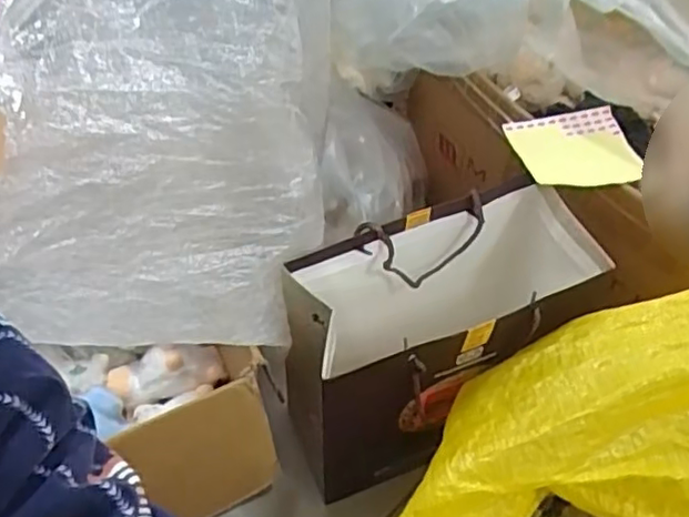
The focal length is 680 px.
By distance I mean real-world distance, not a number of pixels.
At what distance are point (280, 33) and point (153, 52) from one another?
0.329ft

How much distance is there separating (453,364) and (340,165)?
0.30m

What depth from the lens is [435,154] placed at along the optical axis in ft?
2.98

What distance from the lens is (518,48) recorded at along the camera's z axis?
2.360ft

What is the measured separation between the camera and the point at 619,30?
2.553 ft

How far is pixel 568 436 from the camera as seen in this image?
510mm

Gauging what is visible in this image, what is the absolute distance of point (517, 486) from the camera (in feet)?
1.70

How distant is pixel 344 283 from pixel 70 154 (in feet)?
1.08

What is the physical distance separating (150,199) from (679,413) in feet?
1.38

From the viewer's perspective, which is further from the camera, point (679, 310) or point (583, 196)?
point (583, 196)

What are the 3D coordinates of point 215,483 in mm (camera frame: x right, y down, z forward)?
(-108, 188, 573)

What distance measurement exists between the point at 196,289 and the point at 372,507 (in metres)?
0.41

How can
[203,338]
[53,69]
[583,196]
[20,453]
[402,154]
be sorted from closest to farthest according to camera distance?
[20,453] < [53,69] < [203,338] < [583,196] < [402,154]

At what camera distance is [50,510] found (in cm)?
26.5

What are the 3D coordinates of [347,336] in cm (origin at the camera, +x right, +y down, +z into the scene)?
(0.3, 8.2, 71.3)

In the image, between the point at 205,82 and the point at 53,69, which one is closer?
the point at 53,69

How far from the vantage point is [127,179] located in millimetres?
386

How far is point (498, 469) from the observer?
0.52 m

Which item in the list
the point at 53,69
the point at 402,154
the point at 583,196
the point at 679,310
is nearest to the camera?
the point at 53,69

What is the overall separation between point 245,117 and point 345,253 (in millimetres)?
201

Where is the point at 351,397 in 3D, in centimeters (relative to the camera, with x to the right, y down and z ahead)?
(0.5, 11.4, 55.7)

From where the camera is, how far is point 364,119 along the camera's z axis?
80.1cm

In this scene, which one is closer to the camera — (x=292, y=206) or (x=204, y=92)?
(x=204, y=92)
